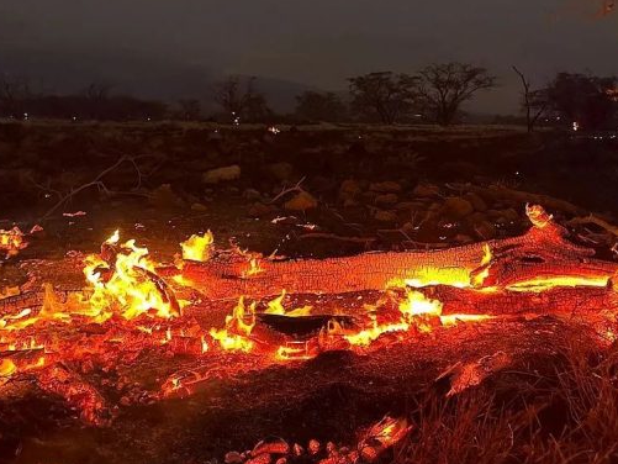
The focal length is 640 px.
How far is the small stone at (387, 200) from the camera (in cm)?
972.7
